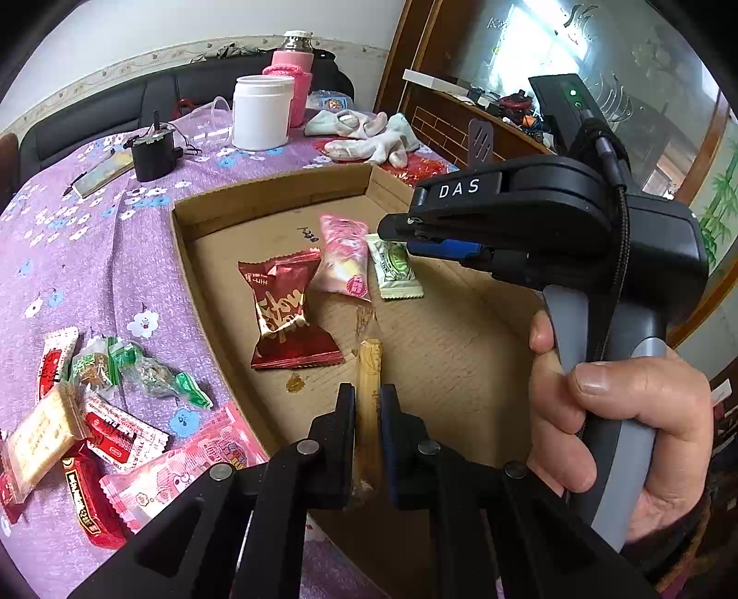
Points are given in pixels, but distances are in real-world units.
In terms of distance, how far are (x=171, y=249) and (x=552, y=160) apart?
250 millimetres

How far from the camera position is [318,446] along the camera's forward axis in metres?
0.079

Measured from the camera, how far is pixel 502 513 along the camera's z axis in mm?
56

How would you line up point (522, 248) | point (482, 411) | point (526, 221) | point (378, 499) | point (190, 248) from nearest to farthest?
1. point (526, 221)
2. point (522, 248)
3. point (378, 499)
4. point (482, 411)
5. point (190, 248)

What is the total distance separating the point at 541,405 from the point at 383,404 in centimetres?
6.5

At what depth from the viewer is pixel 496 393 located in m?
0.179

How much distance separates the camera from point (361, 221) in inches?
10.30

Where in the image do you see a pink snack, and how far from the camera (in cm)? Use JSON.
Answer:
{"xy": [344, 263], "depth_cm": 19.2}

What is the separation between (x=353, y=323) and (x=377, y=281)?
0.044 metres

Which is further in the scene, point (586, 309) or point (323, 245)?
point (323, 245)

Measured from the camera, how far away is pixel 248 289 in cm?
18.6

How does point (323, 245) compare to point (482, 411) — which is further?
point (323, 245)

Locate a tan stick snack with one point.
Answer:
[370, 369]

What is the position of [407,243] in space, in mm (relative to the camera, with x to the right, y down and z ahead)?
(31, -54, 200)

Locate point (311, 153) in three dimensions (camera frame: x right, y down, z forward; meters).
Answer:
(-0.074, -0.230, 0.344)

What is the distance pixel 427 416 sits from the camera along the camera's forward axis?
0.159 metres

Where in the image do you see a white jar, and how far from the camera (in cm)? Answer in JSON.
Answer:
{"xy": [261, 114], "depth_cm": 28.2}

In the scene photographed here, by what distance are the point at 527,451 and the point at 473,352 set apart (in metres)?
0.084

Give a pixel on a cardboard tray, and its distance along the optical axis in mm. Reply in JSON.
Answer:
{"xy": [277, 194], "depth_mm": 228}

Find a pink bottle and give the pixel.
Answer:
[291,70]

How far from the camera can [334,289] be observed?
0.180m

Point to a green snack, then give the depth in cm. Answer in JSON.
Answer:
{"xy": [395, 268], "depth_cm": 20.0}

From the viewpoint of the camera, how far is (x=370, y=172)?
27.6cm
